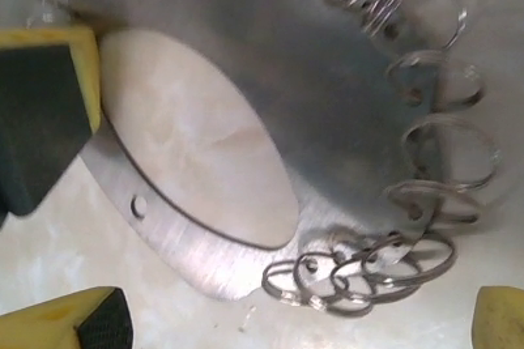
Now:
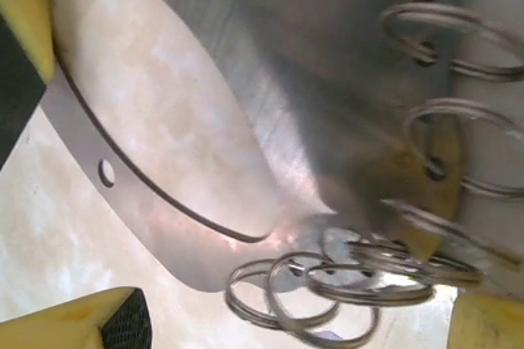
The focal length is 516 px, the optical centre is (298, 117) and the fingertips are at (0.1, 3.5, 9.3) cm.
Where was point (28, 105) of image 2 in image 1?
[77, 145]
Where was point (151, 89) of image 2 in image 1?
[186, 135]
